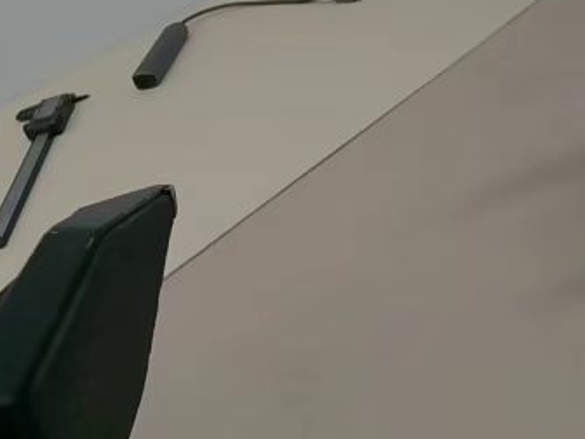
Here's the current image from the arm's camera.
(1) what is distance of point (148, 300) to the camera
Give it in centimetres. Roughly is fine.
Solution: It's about 9 cm away.
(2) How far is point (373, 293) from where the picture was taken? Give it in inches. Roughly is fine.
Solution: The depth is 14 in.
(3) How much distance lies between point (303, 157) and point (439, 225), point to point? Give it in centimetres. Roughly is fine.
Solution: It comes to 13 cm.
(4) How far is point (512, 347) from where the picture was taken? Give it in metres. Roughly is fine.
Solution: The camera is 0.30 m from point (512, 347).
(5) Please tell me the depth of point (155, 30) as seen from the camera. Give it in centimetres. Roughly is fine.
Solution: 77 cm, roughly.
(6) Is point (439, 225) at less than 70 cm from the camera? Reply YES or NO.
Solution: YES
